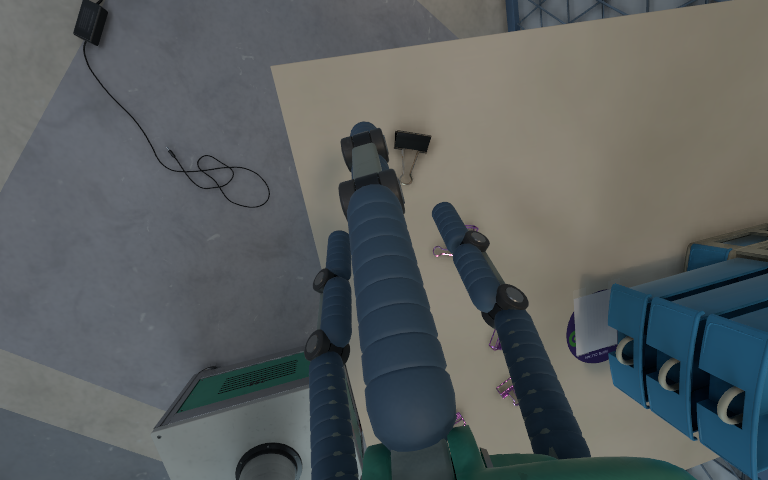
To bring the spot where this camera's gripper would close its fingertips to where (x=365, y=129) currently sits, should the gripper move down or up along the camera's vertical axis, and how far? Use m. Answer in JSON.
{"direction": "up", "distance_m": 0.036}

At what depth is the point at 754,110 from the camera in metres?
0.426

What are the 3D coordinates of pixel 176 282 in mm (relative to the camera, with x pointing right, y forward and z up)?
(-761, 1043, -156)

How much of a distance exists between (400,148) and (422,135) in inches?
1.16

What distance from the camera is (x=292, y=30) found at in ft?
3.138

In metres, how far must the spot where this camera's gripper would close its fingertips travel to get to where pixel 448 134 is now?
0.229

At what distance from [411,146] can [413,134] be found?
0.049 feet

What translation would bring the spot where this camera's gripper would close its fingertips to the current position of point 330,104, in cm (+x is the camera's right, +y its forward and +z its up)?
(-6.3, 15.3, 13.8)

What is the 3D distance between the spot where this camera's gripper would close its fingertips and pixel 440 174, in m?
0.213

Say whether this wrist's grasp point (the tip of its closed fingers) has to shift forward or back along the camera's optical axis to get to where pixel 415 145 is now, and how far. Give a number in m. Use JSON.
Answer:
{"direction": "forward", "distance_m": 0.168}

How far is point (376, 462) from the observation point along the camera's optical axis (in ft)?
0.142

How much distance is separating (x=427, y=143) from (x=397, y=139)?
3.7 cm

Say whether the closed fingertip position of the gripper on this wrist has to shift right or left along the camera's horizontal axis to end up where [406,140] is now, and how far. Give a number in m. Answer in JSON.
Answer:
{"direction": "right", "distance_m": 0.026}

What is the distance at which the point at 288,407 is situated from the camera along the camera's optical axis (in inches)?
33.84

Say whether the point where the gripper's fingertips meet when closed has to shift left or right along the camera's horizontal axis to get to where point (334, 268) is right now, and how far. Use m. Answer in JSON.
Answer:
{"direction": "left", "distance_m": 0.030}

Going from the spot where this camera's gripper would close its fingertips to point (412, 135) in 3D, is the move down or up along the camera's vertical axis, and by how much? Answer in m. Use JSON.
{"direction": "up", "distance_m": 0.104}

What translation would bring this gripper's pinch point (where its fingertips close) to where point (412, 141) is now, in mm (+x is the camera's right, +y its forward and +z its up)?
(33, 164, 99)

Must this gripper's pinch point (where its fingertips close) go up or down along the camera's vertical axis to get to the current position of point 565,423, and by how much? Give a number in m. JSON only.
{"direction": "down", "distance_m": 0.076}

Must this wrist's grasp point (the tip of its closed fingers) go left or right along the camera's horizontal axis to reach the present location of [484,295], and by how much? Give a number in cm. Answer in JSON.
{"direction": "right", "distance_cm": 4.6}

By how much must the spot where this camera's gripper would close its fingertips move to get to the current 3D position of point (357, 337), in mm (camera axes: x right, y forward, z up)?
(-37, 213, -152)
